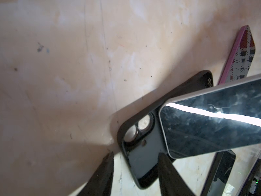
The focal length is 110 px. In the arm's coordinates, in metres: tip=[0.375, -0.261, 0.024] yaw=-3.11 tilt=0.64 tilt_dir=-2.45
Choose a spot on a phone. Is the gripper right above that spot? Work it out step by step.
Phone: at (222, 121)
Spot straight below the gripper: (129, 154)
Gap right in the image ≈ 0.080 m
Gap up in the image ≈ 0.027 m
Image right, in the arm's axes = (cos(yaw), sin(yaw)) = (cos(-3.11), sin(-3.11)) = (-1.000, -0.032)
Image up, in the arm's axes = (-sin(yaw), cos(yaw)) = (0.032, -1.000)
Move = gap right · image right + gap up · image up = 0.080 · (-1.000, -0.032) + 0.027 · (0.032, -1.000) = (-0.079, -0.030) m
Goal = tip + move = (0.375, -0.261) + (-0.079, -0.030) = (0.296, -0.291) m
Length of the move = √((-0.079)² + (-0.030)²) = 0.085 m
Lined up (within 0.02 m)? 0.085 ≥ 0.02, so no
